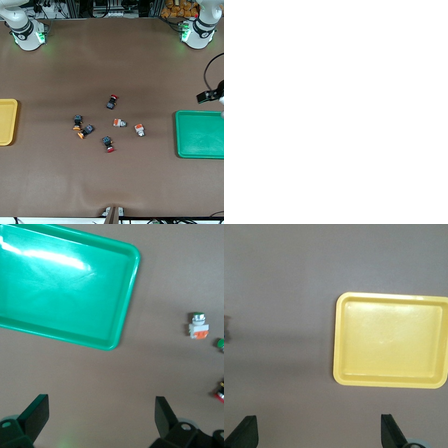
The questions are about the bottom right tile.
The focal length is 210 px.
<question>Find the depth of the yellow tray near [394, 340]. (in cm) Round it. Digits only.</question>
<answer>61</answer>
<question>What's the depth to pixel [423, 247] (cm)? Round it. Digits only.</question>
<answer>58</answer>
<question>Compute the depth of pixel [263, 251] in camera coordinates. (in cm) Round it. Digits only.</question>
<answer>57</answer>
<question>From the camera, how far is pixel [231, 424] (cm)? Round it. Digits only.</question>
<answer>64</answer>
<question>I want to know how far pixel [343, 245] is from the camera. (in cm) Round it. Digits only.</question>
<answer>58</answer>
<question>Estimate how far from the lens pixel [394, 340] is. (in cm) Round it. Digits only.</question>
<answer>61</answer>
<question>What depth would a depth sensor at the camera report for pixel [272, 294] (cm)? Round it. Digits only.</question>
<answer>59</answer>
